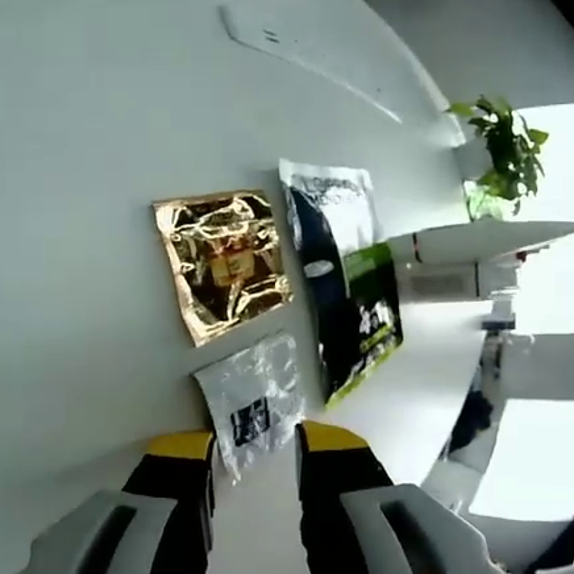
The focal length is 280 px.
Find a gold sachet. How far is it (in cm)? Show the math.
Location: (220, 236)
Edge pixels: (208, 195), (242, 321)
Apparent span = √((242 − 208)² + (321 − 195)²) = 131 px
Actual span ≈ 5.9 cm
Distance from the camera = focal length × actual span / apparent span = 280 × 5.9 / 131 = 12.6 cm
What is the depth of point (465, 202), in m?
0.61
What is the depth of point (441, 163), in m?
0.45
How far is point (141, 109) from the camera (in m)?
0.10
